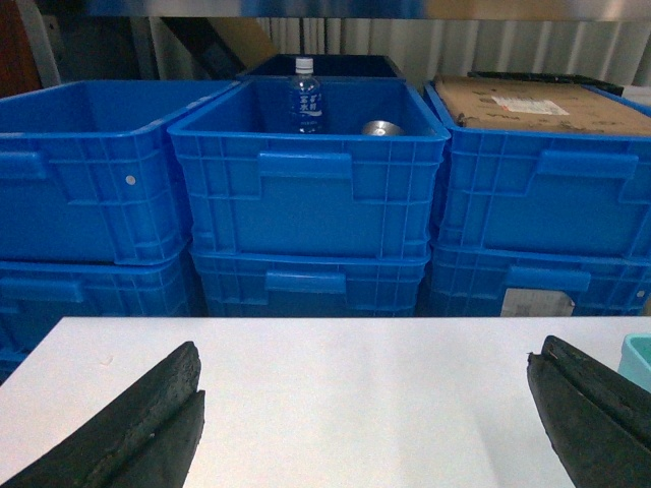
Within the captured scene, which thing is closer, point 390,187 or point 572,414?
point 572,414

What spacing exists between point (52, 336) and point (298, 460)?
1.092 feet

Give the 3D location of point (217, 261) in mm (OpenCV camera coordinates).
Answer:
(-151, 9, 531)

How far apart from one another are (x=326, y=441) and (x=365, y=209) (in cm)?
25.5

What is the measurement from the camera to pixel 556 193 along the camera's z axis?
0.497 meters

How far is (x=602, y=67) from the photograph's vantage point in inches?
71.03

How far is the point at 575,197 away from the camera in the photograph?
0.497m

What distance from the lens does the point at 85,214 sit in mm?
465

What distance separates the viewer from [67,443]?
0.222 ft

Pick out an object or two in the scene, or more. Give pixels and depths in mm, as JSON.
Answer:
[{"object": "white table", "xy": [356, 386], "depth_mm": 414}]

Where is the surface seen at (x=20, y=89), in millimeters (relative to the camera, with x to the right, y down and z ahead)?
(-622, -329, 815)

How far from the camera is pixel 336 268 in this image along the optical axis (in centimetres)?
52.4

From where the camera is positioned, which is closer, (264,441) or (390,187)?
(264,441)

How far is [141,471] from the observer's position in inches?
2.95

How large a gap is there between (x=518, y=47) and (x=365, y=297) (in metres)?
1.745

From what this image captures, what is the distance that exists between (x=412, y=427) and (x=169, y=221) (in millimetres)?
356

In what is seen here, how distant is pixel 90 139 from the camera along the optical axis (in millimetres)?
416
